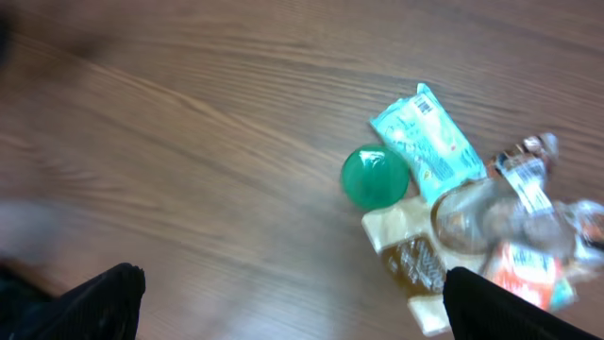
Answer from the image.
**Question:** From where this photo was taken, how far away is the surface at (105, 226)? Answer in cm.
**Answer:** 46.0cm

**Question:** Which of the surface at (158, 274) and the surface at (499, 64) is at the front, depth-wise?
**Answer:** the surface at (499, 64)

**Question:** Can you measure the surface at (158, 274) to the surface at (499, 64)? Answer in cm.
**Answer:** 51.7cm

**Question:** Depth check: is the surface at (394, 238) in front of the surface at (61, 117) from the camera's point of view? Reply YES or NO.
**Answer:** YES

